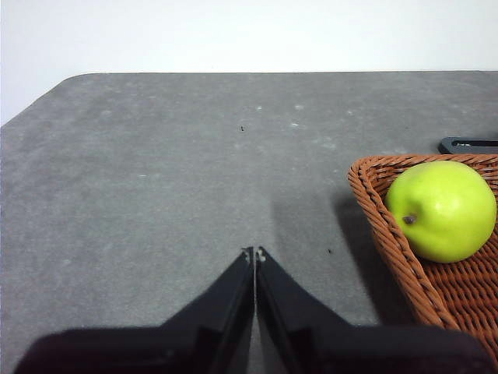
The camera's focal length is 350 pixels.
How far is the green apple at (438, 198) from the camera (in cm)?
23.7
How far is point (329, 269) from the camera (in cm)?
28.2
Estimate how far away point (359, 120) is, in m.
0.536
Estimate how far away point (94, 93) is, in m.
0.624
